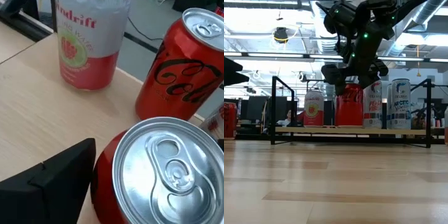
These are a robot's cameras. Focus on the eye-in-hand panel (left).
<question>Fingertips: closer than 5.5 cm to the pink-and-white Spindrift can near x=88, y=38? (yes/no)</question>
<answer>No</answer>
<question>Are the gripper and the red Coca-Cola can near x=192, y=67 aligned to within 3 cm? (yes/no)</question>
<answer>No</answer>
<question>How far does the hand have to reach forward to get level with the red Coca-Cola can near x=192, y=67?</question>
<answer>5.9 cm</answer>
